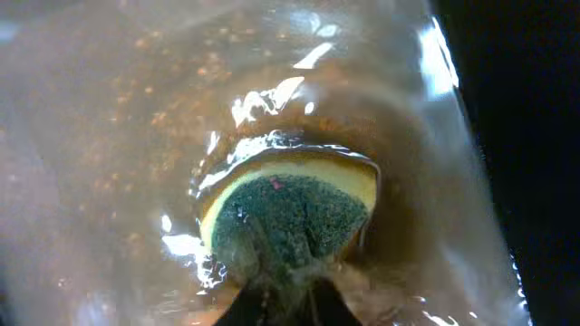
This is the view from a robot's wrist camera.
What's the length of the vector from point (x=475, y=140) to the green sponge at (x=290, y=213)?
63 mm
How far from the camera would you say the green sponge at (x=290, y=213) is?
93 mm
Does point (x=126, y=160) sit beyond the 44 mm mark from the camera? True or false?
True
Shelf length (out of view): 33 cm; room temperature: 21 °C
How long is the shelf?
33 cm
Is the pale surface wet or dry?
Wet-looking and shiny
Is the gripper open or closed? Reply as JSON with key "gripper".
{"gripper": "unclear"}
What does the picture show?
A blurry close-up of a dark green, rounded object with a yellow edge on a shiny, pale surface with brown specks, against a dark background.
